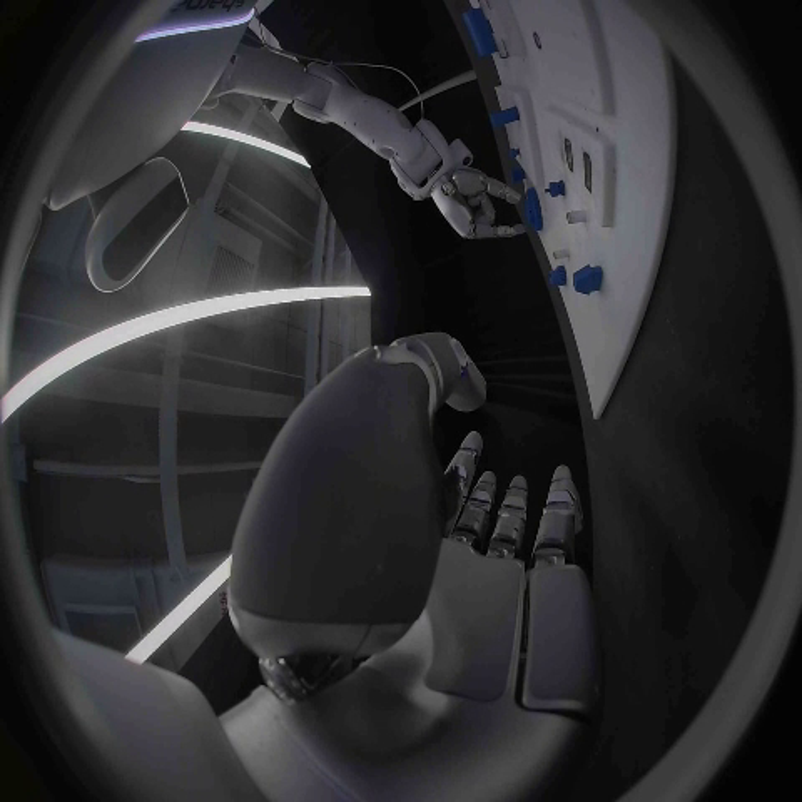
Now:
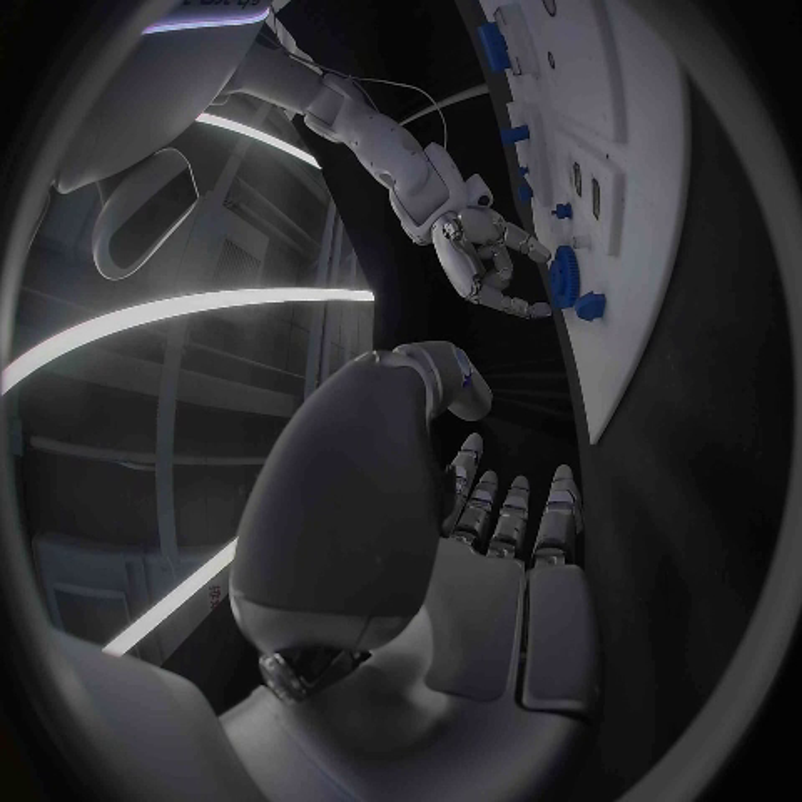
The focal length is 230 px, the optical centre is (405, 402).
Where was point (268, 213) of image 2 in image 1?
[259, 216]
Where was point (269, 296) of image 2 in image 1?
[265, 298]
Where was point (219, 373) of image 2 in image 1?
[219, 380]
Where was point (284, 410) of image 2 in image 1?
[285, 411]
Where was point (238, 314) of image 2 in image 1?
[234, 320]
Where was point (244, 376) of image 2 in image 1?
[244, 381]
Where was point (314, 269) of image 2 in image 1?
[309, 269]
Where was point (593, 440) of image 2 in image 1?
[597, 414]
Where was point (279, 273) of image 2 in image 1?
[274, 274]
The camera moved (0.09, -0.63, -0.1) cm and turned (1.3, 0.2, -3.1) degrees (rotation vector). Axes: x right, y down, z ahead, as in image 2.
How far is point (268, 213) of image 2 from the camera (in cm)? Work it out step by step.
In image 1: (259, 216)
Lens distortion: too large to triangulate
Depth by eye ≈ 204.7 cm
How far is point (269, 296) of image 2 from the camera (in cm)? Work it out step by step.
In image 1: (265, 298)
Lens distortion: too large to triangulate
Depth by eye ≈ 155.5 cm
